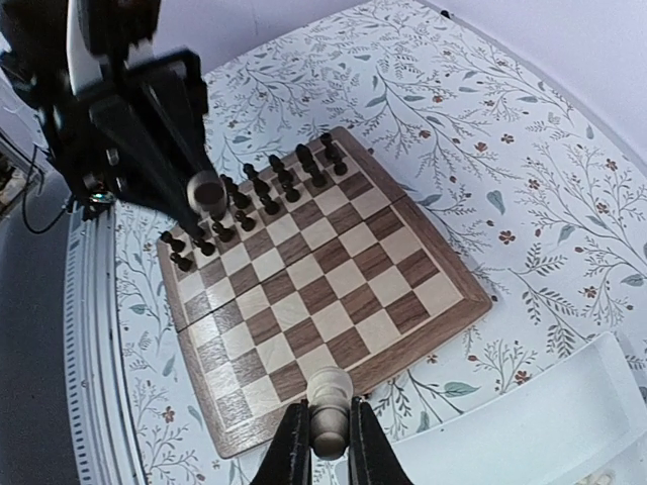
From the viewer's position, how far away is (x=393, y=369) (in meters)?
0.273

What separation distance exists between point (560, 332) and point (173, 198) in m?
0.330

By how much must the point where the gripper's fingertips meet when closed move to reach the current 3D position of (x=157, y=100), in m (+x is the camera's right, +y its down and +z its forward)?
(-0.084, -0.121, 0.054)

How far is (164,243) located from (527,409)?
0.443 metres

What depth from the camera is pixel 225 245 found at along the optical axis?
38.0 centimetres

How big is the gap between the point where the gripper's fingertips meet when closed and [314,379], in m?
0.019

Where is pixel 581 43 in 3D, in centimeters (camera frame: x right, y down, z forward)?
(35.5, -27.1, 33.1)

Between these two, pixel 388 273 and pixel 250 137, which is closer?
pixel 388 273

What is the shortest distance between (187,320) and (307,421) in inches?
11.91

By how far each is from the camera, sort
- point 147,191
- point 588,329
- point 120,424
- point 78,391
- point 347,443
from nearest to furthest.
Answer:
1. point 347,443
2. point 147,191
3. point 588,329
4. point 120,424
5. point 78,391

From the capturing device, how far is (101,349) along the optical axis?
388mm

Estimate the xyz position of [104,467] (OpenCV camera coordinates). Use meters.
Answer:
(-0.275, 0.284, 0.303)

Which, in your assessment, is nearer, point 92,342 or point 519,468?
point 519,468

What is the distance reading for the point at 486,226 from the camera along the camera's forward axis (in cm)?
33.5

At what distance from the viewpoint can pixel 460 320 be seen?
276 mm

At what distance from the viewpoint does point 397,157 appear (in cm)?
40.8

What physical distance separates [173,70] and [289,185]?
0.713 feet

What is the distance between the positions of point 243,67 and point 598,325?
712 millimetres

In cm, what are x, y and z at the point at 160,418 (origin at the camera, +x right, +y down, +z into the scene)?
(-18.6, 20.2, 32.3)

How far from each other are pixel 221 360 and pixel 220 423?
0.208 feet

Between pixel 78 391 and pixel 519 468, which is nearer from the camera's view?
pixel 519 468

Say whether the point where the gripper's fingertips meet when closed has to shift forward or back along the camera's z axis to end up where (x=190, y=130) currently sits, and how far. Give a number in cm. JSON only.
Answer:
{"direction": "forward", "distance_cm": 5.7}

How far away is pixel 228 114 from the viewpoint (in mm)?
547

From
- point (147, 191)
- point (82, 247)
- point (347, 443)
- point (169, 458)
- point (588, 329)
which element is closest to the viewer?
point (347, 443)

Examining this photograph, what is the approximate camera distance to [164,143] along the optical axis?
0.477ft

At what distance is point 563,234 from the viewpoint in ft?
1.001

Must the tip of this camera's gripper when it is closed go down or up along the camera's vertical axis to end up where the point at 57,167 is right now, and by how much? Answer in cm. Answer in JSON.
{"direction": "up", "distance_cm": 9.0}
